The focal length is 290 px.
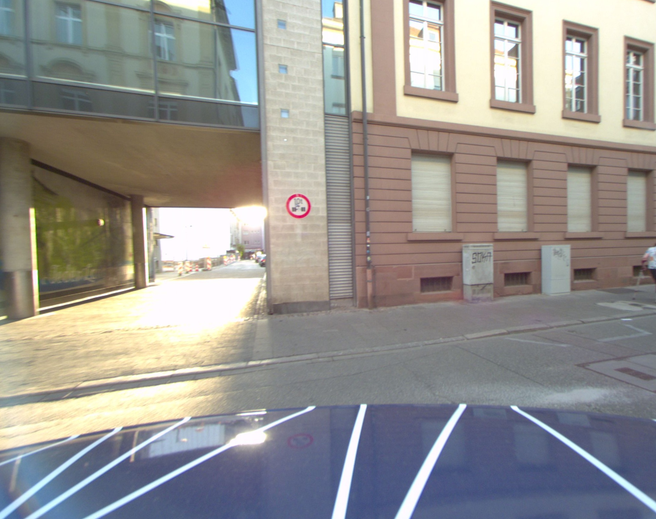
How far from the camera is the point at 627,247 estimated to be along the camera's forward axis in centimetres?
857

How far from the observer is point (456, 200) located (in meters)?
7.48

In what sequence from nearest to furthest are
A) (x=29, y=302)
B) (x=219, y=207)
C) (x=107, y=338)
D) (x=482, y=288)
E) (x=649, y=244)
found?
(x=107, y=338) < (x=482, y=288) < (x=29, y=302) < (x=649, y=244) < (x=219, y=207)

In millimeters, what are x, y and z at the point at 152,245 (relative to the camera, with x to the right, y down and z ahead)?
(-9574, -792, 17795)

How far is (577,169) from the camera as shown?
8.39 m

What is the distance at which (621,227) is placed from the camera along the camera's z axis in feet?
27.9

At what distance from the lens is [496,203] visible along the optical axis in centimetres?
766

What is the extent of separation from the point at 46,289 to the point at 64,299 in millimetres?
807

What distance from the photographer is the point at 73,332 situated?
22.5ft

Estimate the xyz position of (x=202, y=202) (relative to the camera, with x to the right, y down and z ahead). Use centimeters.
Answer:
(-622, -289, 1593)

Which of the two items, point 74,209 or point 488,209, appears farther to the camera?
point 74,209

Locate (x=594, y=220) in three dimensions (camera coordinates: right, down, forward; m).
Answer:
(8.80, -1.27, 8.55)

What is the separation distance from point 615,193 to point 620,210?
0.62m

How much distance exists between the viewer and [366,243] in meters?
6.87

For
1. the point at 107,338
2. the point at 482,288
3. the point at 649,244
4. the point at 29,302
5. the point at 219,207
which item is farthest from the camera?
the point at 219,207

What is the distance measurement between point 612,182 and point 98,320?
15353mm

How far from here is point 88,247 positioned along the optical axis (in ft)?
38.9

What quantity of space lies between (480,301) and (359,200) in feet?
13.4

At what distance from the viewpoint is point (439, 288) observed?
7583 mm

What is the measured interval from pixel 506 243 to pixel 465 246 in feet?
4.42

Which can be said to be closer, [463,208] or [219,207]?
[463,208]

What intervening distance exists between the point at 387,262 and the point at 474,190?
10.6ft

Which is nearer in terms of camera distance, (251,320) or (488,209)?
(251,320)
